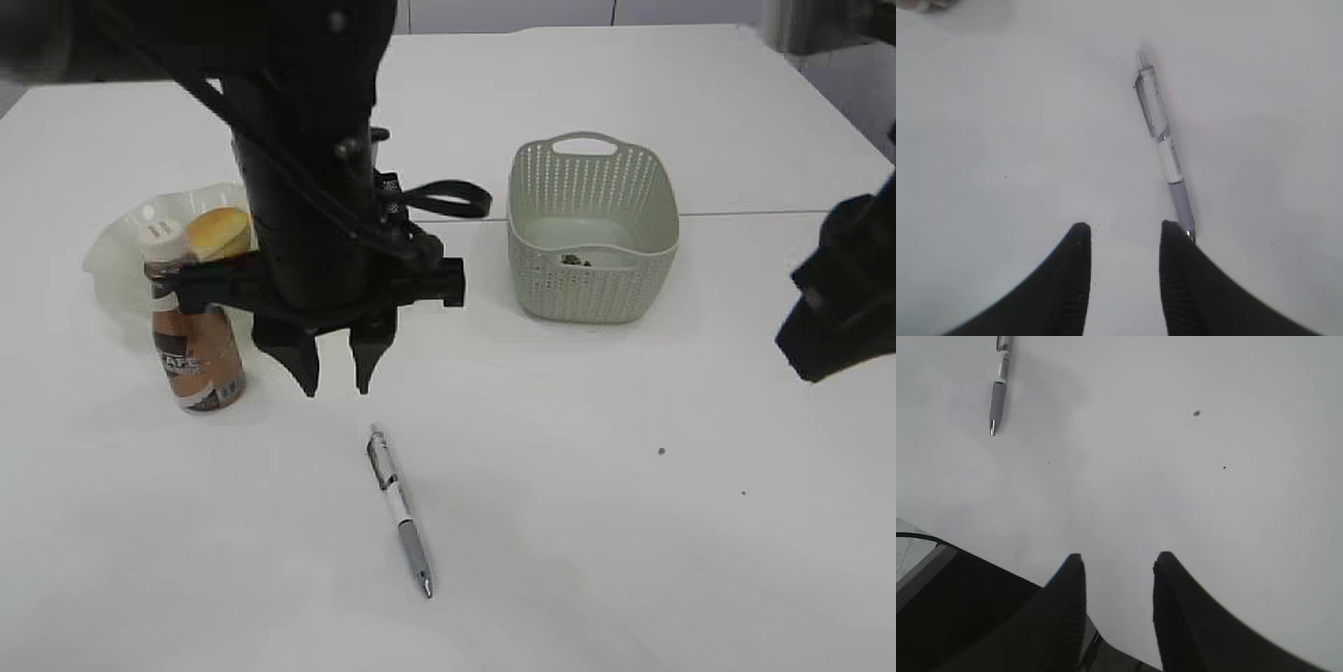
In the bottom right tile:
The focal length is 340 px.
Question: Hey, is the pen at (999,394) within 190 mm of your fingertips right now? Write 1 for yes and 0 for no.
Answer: 0

